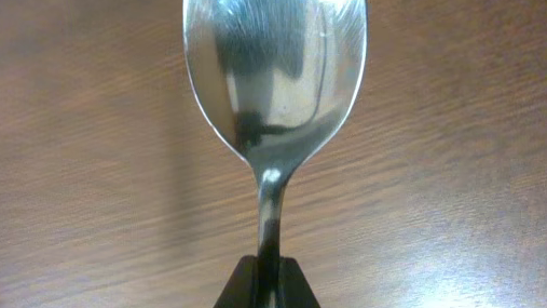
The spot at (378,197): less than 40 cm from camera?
yes

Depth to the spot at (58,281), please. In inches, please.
8.1 in

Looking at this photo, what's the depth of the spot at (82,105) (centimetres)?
19.2 cm

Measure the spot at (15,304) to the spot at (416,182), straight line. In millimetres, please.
247 mm

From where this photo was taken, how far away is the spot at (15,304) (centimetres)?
21.2 cm

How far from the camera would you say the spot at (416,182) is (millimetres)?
181 mm

